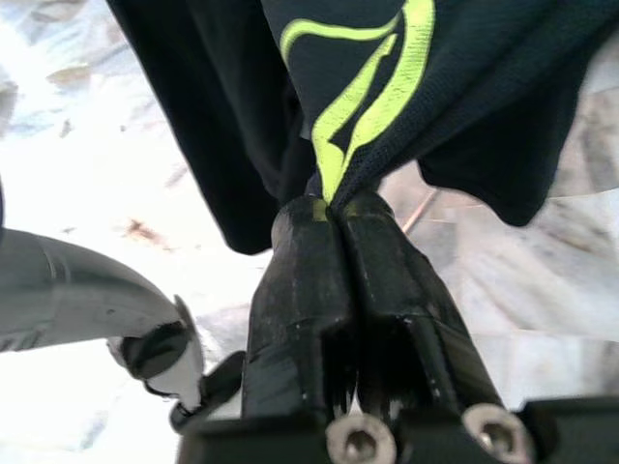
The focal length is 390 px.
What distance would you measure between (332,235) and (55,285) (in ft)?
1.02

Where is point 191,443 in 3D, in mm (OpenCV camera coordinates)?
(-17, 30, 55)

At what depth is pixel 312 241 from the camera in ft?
0.22

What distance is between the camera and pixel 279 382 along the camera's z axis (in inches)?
2.69

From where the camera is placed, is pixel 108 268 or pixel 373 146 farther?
pixel 108 268

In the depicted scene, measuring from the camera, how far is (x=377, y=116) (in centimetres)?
7.9

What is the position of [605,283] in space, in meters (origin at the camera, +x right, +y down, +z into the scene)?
(0.621, 0.118, 0.818)

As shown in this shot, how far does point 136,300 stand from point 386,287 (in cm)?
38.6

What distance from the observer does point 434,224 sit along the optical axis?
3.071 ft

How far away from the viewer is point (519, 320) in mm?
802

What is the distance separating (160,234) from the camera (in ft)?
3.39

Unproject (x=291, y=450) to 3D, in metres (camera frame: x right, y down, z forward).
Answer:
(-0.003, 0.031, 0.054)

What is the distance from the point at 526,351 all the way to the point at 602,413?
840mm

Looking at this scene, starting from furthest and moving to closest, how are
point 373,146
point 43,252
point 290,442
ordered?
1. point 43,252
2. point 373,146
3. point 290,442

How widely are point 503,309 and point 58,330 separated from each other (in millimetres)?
794

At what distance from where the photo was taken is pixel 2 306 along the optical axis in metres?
0.27

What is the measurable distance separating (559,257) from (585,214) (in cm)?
13.7

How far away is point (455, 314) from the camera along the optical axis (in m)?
0.07

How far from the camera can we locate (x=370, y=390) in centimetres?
6.7

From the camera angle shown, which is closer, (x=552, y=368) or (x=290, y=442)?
(x=290, y=442)

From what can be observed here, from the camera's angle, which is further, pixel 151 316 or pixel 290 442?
pixel 151 316

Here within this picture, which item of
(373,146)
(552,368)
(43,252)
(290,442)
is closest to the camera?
(290,442)

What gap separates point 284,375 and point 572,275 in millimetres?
956
